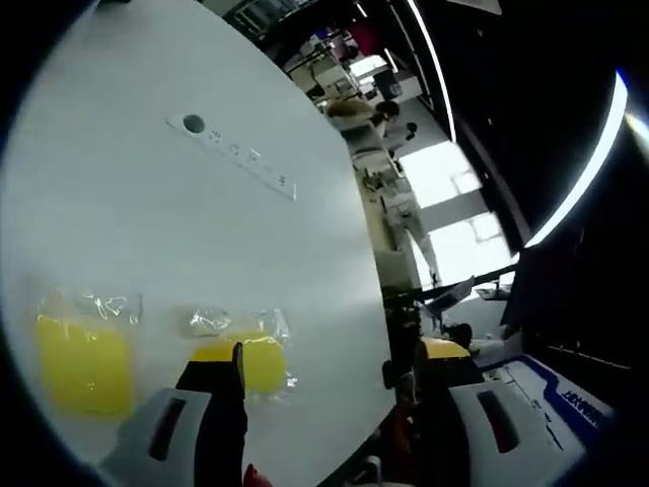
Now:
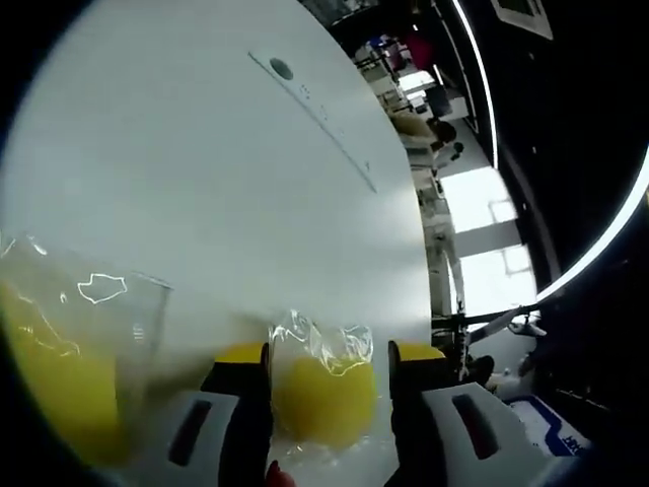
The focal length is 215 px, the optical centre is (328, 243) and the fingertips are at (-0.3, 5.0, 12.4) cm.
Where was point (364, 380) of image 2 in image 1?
[273, 349]
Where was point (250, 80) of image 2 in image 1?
[166, 143]
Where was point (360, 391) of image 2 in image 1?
[270, 356]
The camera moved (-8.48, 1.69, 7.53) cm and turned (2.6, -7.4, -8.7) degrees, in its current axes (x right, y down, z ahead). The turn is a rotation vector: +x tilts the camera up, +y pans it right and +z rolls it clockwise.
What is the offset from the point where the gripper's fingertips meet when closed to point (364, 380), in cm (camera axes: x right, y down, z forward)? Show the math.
In image 1: (273, 349)
Lens distortion: too large to triangulate
Depth ≈ 13.9 cm
Right of the camera ≈ 2.8 cm
Down from the camera ≈ 10.5 cm
Offset = (right, down, depth) - fingertips = (2.8, 10.5, 13.9) - (-0.3, 5.0, 12.4) = (3.1, 5.5, 1.5) cm
Between the fingers? no
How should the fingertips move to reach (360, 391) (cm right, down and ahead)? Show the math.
In image 1: (270, 356)
Lens distortion: too large to triangulate
Depth ≈ 13.2 cm
Right of the camera ≈ 2.4 cm
Down from the camera ≈ 11.0 cm
Offset = (right, down, depth) - fingertips = (2.4, 11.0, 13.2) - (-0.3, 5.0, 12.4) = (2.7, 6.0, 0.8) cm
Between the fingers? no
